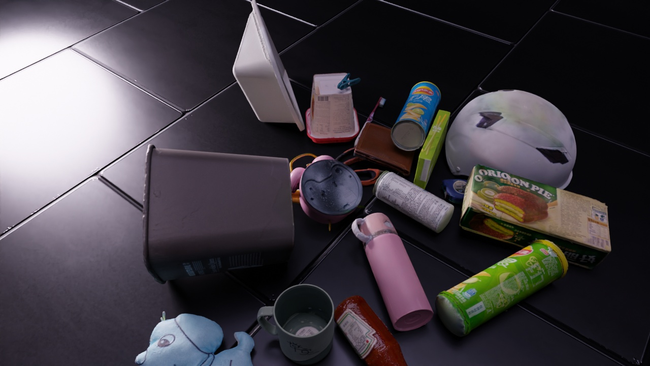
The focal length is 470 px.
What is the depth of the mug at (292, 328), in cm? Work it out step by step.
Edges: (300, 284), (299, 364)
Real span across the line of sight ≈ 11.7 cm
Span in pixels = sqrt((300 - 299)^2 + (364 - 284)^2) = 80 px
Distance from the camera = focal length * real span / span in pixels = 470 * 11.7 / 80 = 68.7 cm
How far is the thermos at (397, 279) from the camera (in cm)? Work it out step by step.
Edges: (369, 215), (417, 328)
Real span across the line of sight ≈ 20.2 cm
Span in pixels = sqrt((417 - 369)^2 + (328 - 215)^2) = 123 px
Distance from the camera = focal length * real span / span in pixels = 470 * 20.2 / 123 = 77.2 cm
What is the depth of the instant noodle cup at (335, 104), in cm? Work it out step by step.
Edges: (332, 73), (332, 142)
Real span across the line of sight ≈ 15.1 cm
Span in pixels = 142 - 73 = 69 px
Distance from the camera = focal length * real span / span in pixels = 470 * 15.1 / 69 = 102.9 cm
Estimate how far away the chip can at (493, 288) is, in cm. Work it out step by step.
Edges: (441, 320), (563, 253)
Real span across the line of sight ≈ 22.1 cm
Span in pixels = sqrt((563 - 441)^2 + (320 - 253)^2) = 139 px
Distance from the camera = focal length * real span / span in pixels = 470 * 22.1 / 139 = 74.7 cm
